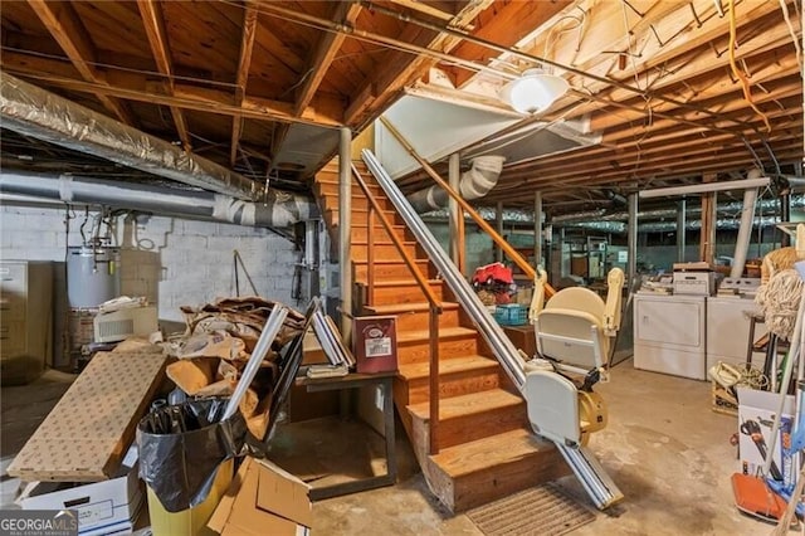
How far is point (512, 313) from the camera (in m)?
3.172
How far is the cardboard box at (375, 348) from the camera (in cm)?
258.8
